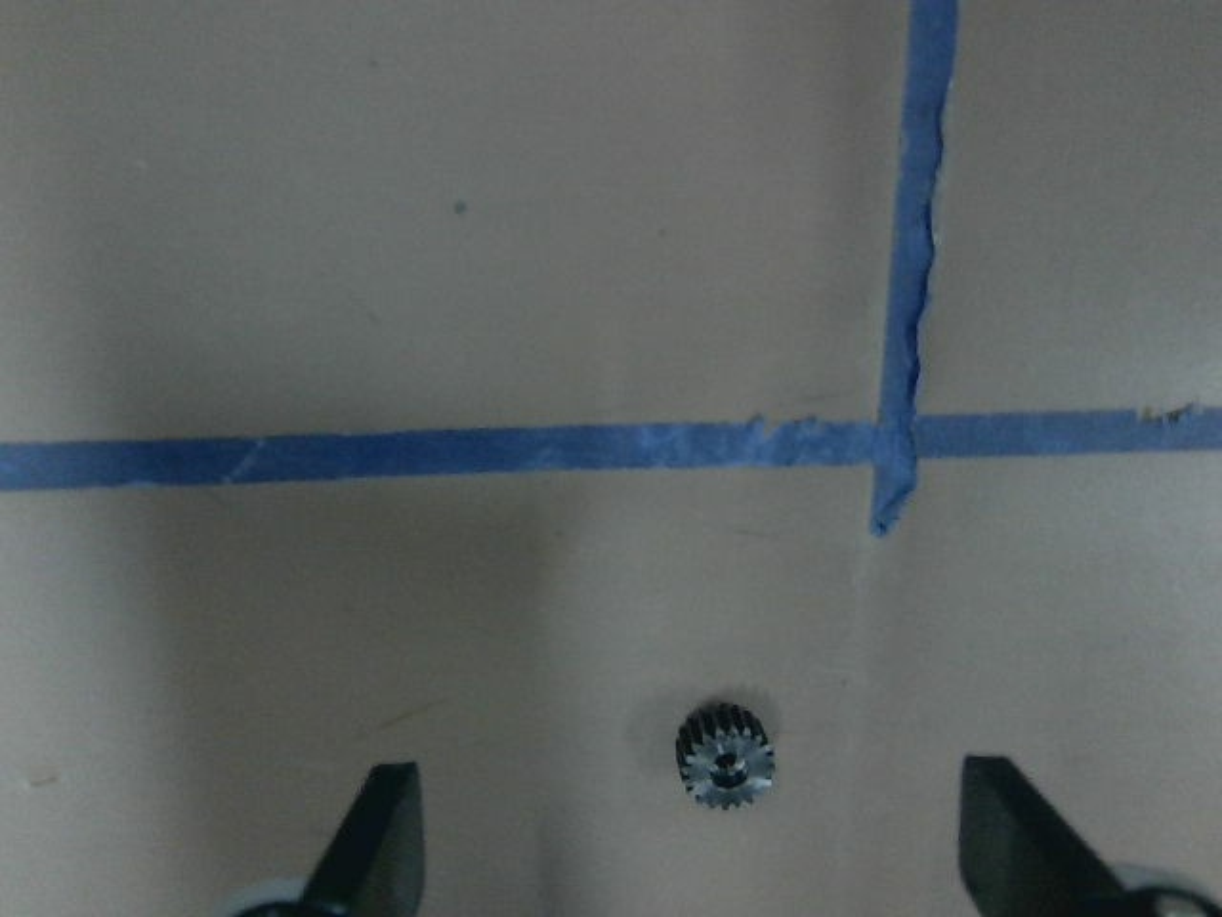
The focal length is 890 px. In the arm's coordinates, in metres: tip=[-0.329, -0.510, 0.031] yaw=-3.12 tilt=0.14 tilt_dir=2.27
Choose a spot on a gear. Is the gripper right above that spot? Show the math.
Gear: at (722, 749)
Going straight down, the gripper lands at: (655, 671)
Offset right in the picture ≈ 0.016 m
Offset up in the picture ≈ -0.018 m
Picture right, in the arm's axes = (cos(yaw), sin(yaw)) = (cos(-3.12), sin(-3.12)) = (-1.000, -0.022)
Picture up, in the arm's axes = (-sin(yaw), cos(yaw)) = (0.022, -1.000)
Move = offset right × picture right + offset up × picture up = 0.016 × (-1.000, -0.022) + (-0.018) × (0.022, -1.000) = (-0.016, 0.018) m
Target = tip + move = (-0.329, -0.510) + (-0.016, 0.018) = (-0.345, -0.492) m
Distance to move = √((-0.016)² + 0.018²) = 0.024 m
Lined up (within 0.02 m)? 0.024 ≥ 0.02, so no
